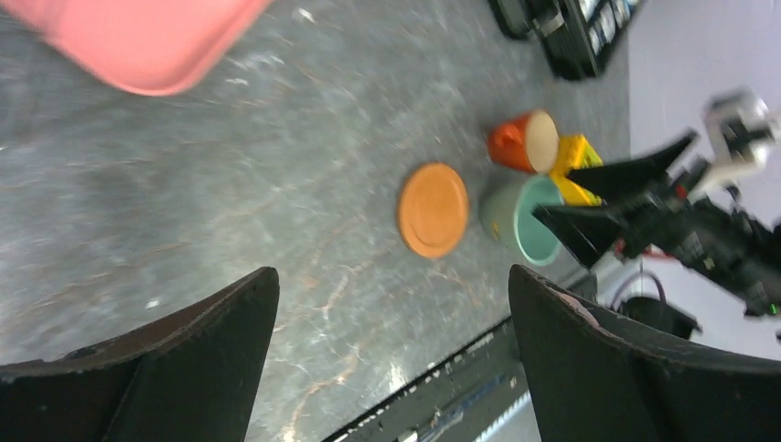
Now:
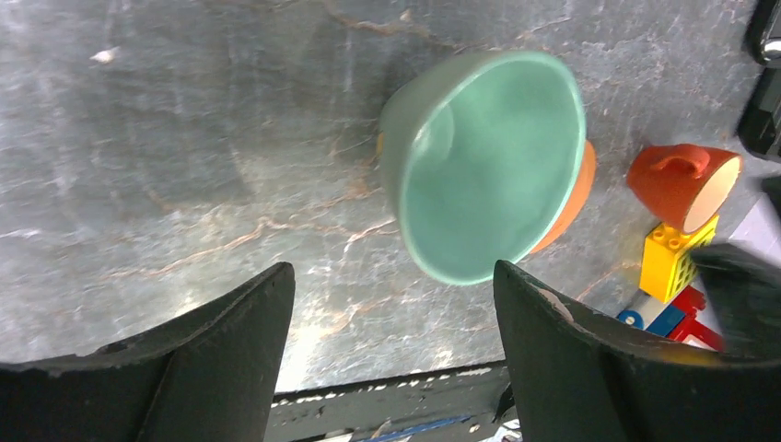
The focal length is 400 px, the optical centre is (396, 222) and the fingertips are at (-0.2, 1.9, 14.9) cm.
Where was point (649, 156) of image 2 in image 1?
[492, 139]
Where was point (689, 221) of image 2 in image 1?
[538, 166]
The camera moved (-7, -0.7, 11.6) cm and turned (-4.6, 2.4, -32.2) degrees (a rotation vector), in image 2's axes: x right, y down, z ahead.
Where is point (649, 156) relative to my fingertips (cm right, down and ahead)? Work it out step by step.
In image 1: (492, 139)
Lens distortion: small
Without the rotation = (492, 139) rotated by (4.6, -2.4, 32.2) degrees = (515, 168)
Disparity in x = 515 - 649 = -134 px
Pixels from centre = 515 - 396 = 119 px
Depth = (focal length * move right - pixels from centre * move ahead) / disparity = (400 * (-7) - 119 * 11.6) / (-134) = (-2800 - 1380.4) / (-134) = -4180.4 / (-134) = 31.2 cm
Right of the camera: about 20.0 cm
Down from the camera: about -5.2 cm
Offset = (right, down, depth) - fingertips = (20.0, -5.2, 31.2) - (-0.2, 1.9, 14.9) = (20.2, -7.1, 16.3) cm
If I closed now, would that point be between the fingertips? no
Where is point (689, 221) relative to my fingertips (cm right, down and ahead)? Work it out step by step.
In image 1: (538, 166)
Lens distortion: small
Without the rotation = (538, 166) rotated by (4.6, -2.4, 32.2) degrees = (538, 215)
Disparity in x = 538 - 689 = -151 px
Pixels from centre = 538 - 396 = 142 px
Depth = (focal length * move right - pixels from centre * move ahead) / disparity = (400 * (-7) - 142 * 11.6) / (-151) = (-2800 - 1647.2) / (-151) = -4447.2 / (-151) = 29.5 cm
Right of the camera: about 21.9 cm
Down from the camera: about -0.1 cm
Offset = (right, down, depth) - fingertips = (21.9, -0.1, 29.5) - (-0.2, 1.9, 14.9) = (22.1, -2.0, 14.6) cm
If I closed now, would that point be between the fingertips? no
